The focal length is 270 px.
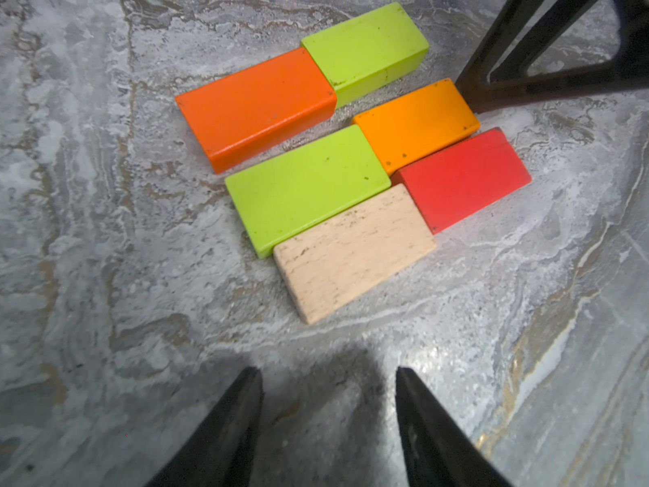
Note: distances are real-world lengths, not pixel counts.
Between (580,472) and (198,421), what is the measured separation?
14.4 cm

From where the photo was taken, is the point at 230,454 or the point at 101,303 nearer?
the point at 230,454

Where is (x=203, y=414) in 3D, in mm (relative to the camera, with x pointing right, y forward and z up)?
(-39, 92, -52)

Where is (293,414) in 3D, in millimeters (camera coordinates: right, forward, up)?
(-11, 96, -54)

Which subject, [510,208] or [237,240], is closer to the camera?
[237,240]

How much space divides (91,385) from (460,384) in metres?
0.128

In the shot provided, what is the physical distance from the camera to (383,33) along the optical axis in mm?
121

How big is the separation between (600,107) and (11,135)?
0.283 m

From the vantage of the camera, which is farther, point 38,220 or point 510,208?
point 510,208

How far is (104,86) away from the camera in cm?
10.8

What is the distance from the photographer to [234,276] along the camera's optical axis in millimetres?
102

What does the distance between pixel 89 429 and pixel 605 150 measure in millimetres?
256

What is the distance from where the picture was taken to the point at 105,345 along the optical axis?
0.301 feet

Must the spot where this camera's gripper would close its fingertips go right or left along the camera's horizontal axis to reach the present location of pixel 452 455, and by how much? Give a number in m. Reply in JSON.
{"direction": "right", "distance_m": 0.026}

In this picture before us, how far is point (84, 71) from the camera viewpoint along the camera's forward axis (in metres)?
0.108

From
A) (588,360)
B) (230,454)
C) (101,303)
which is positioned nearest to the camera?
(230,454)

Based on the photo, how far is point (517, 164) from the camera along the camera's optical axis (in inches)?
4.58

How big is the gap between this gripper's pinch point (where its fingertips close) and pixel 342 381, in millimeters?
5

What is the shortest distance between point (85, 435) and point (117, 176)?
0.080m

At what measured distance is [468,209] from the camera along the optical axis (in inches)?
4.27

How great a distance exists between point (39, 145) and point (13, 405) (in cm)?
8.1

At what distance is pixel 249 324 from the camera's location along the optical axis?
0.099 meters

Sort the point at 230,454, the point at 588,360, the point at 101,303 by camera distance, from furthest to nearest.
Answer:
1. the point at 588,360
2. the point at 101,303
3. the point at 230,454

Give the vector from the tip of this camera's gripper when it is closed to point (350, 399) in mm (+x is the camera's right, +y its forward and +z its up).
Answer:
(7, 2, -6)

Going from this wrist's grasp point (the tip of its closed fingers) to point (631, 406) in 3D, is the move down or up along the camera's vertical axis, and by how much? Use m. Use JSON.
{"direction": "down", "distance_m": 0.019}

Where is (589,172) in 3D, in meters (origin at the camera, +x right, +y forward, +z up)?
(0.141, 0.140, 0.036)

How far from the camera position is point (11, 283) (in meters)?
0.091
